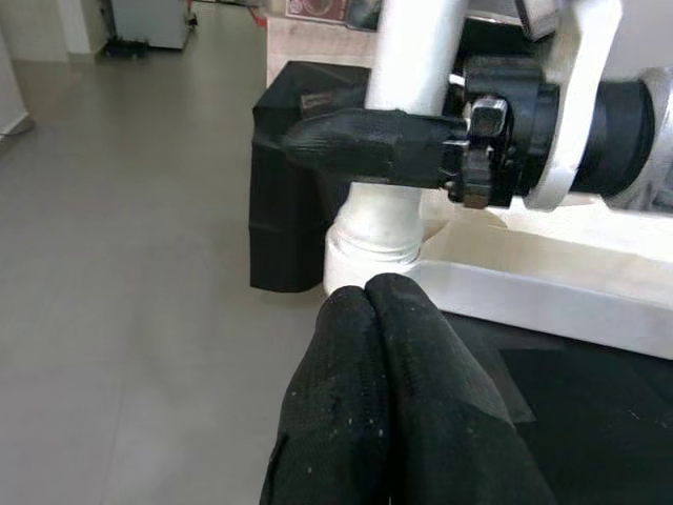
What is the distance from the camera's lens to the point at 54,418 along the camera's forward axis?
843 mm

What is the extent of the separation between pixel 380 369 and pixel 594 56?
124mm

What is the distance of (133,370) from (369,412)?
3.294ft

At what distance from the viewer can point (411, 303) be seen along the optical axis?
8.0cm

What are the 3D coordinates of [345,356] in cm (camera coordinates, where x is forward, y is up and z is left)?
(6.7, -1.7, -0.1)

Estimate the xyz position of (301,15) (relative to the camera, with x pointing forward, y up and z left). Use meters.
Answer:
(1.111, 0.609, 0.098)

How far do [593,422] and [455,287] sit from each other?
0.098 m

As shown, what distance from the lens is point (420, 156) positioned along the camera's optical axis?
0.145 meters

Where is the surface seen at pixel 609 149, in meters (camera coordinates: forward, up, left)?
(0.137, 0.032, -0.087)

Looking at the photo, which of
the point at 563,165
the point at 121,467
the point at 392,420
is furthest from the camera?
the point at 121,467

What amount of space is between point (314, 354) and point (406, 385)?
0.67 inches

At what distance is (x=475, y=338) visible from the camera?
254mm

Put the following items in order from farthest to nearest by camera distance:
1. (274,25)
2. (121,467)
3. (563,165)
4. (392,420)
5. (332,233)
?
1. (274,25)
2. (121,467)
3. (332,233)
4. (563,165)
5. (392,420)

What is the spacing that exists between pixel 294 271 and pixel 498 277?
730 millimetres

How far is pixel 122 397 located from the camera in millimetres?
883

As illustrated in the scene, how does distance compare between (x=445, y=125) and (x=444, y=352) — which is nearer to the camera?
(x=444, y=352)

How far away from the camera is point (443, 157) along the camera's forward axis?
0.144m

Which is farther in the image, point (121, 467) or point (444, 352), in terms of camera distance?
point (121, 467)

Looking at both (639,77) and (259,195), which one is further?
(259,195)

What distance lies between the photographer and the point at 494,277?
25.3cm

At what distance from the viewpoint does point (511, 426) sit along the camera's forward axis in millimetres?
60

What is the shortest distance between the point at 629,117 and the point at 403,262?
14.9cm

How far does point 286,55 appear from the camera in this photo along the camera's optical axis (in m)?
1.116
